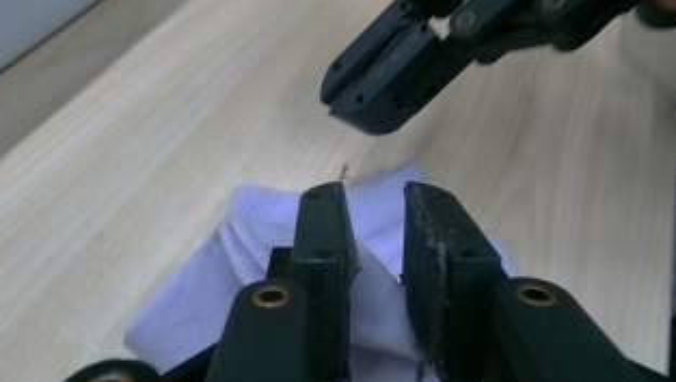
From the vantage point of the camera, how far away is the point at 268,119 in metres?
0.194

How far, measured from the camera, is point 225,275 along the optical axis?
0.145m

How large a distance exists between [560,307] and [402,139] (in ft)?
0.458

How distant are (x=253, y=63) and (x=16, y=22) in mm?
90

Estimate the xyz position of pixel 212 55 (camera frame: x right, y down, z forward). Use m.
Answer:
(-0.056, -0.061, 0.208)

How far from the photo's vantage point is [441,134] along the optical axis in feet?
0.675

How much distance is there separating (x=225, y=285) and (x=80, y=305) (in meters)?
0.044

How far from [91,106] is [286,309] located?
0.503ft

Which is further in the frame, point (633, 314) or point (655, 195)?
point (655, 195)

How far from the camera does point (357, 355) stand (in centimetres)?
9.2

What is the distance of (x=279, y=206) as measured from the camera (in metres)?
0.167

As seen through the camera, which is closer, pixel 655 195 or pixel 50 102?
pixel 50 102

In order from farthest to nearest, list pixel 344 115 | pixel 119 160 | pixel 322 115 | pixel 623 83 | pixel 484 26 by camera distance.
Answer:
1. pixel 623 83
2. pixel 322 115
3. pixel 119 160
4. pixel 344 115
5. pixel 484 26

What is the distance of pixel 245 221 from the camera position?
0.157 meters

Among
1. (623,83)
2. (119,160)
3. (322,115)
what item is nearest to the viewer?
(119,160)

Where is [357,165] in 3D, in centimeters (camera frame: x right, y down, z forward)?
(0.8, -1.0, 18.9)

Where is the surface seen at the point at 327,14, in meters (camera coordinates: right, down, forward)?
(-0.006, -0.090, 0.238)

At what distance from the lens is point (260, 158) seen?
18.2cm

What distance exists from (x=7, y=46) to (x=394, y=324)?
0.582 ft

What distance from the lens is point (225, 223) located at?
15.6 centimetres

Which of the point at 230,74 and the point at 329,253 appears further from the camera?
the point at 230,74

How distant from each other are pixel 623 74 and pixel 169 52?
0.234 meters

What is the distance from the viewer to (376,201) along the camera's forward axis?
0.576ft
